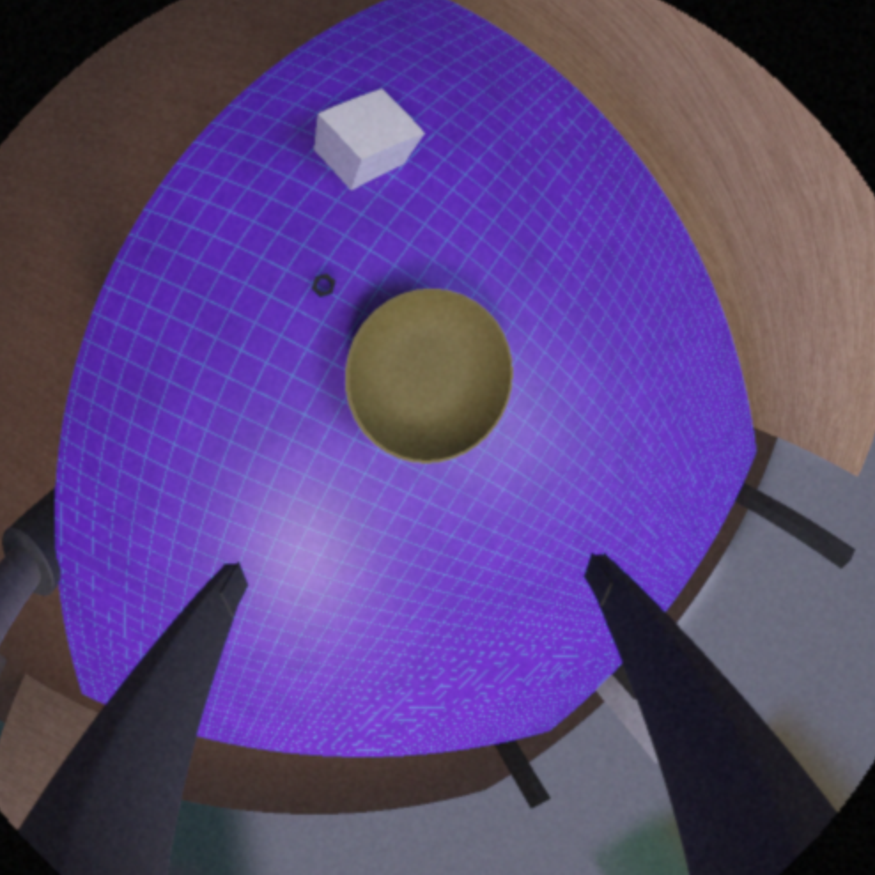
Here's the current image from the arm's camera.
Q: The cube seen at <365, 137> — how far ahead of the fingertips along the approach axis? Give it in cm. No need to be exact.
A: 14
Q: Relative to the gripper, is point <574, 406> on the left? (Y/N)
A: N.
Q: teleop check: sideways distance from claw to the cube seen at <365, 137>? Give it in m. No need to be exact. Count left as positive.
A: +0.03
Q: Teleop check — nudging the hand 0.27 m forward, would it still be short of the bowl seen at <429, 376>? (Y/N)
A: N.
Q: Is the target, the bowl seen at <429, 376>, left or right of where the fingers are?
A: right
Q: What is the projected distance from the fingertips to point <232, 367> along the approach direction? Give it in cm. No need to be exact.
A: 16
